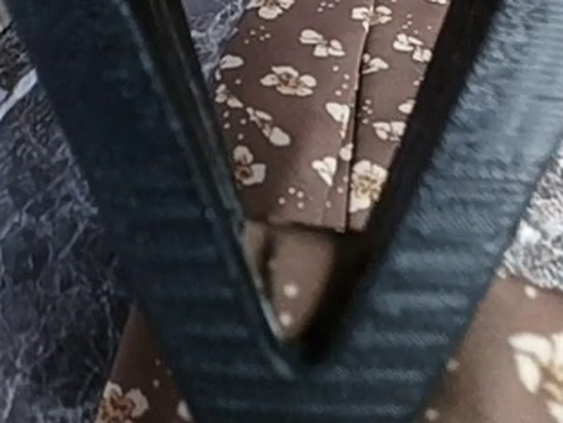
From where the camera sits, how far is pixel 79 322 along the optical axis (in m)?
0.12

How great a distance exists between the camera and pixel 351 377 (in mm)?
51

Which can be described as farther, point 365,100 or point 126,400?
point 365,100

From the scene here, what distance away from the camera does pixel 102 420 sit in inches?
4.07

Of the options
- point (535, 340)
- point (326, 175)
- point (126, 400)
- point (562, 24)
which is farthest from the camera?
point (326, 175)

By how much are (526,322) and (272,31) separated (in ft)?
0.36

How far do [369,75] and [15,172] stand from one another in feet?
0.28

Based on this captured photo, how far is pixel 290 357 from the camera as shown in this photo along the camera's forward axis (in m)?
0.05

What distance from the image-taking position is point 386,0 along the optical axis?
157mm

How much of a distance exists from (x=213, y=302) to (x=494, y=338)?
3.0 cm

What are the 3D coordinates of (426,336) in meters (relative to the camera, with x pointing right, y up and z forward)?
(0.012, -0.010, 0.050)

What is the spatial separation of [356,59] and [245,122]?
33 millimetres

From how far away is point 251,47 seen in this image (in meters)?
0.15

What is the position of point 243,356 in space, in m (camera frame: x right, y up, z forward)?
(-0.003, -0.012, 0.051)

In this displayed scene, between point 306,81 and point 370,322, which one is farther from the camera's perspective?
point 306,81

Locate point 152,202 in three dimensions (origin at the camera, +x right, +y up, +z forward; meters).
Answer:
(-0.010, 0.001, 0.047)

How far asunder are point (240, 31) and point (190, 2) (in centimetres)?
2.4

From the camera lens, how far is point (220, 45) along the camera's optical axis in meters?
0.16

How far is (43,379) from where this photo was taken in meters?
0.11

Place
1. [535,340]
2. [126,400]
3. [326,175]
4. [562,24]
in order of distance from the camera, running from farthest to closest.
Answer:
[326,175], [126,400], [535,340], [562,24]

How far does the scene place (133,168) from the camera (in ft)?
0.15

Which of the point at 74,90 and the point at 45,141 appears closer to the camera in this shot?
the point at 74,90
